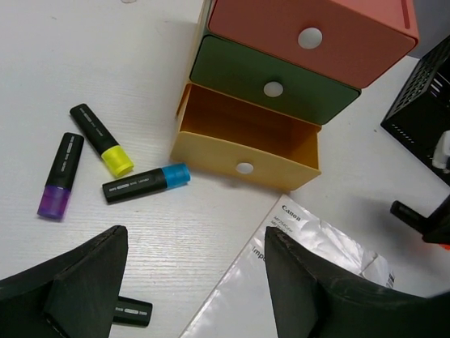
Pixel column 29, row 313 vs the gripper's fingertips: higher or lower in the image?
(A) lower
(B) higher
(A)
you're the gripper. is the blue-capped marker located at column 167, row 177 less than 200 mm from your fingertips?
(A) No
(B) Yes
(A)
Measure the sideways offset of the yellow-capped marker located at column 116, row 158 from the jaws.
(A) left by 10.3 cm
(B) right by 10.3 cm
(A)
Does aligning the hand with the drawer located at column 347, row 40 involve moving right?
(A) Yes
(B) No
(A)
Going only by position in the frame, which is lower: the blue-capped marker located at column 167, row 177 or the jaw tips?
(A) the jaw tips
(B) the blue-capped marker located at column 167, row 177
(A)
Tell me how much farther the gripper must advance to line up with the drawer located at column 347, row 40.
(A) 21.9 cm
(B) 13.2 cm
(A)
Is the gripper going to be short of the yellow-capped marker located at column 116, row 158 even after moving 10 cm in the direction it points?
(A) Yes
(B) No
(A)
